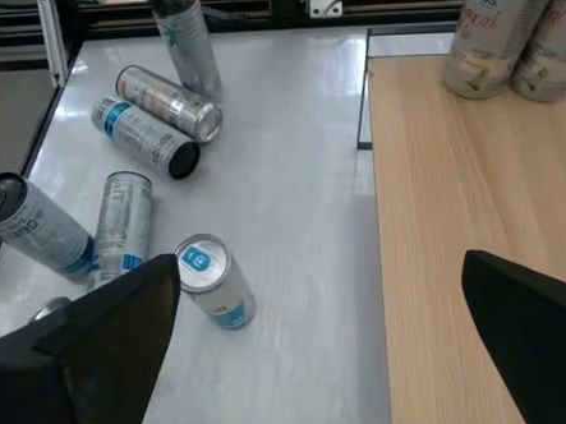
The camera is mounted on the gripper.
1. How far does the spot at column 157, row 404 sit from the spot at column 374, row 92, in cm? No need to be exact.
38 cm
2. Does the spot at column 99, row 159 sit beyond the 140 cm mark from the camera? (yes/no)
no
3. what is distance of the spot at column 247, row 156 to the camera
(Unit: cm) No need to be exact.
56 cm
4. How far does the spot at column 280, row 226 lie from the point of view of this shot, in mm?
502 mm
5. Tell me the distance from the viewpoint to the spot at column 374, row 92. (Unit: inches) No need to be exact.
16 in
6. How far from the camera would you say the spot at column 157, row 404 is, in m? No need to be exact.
0.42 m
